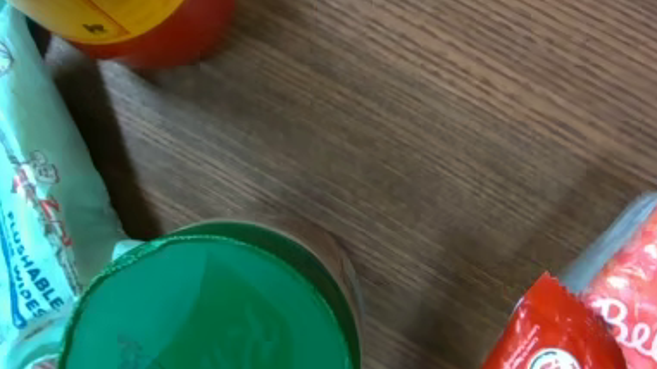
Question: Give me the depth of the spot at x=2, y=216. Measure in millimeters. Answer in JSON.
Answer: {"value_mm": 168}

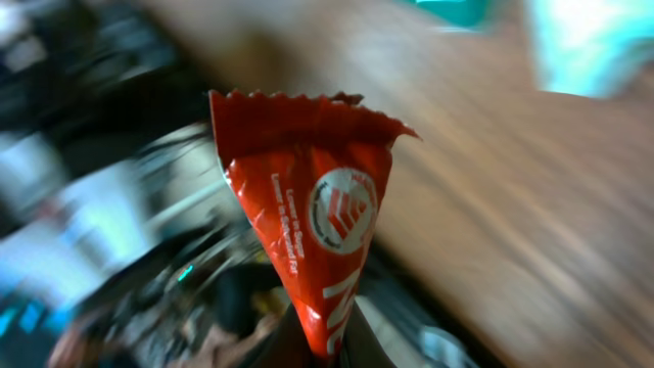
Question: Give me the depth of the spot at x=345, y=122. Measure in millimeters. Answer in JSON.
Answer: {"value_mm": 69}

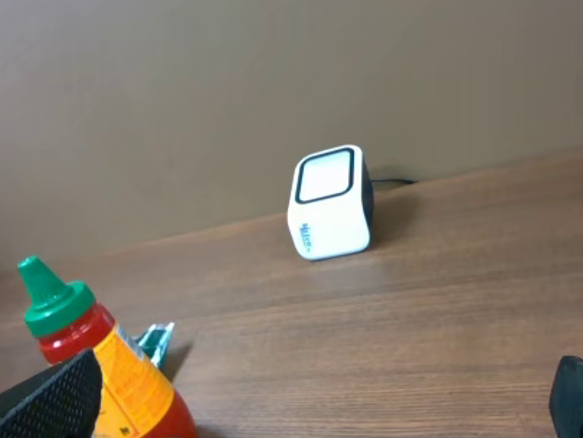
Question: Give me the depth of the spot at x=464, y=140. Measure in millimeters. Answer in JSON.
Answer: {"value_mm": 575}

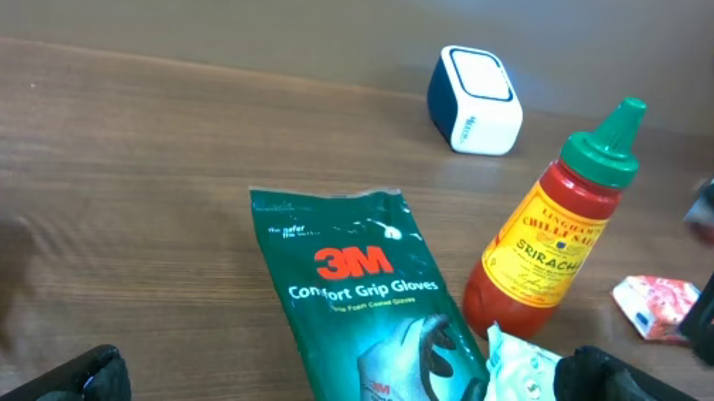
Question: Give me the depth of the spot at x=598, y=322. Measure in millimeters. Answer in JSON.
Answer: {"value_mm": 378}

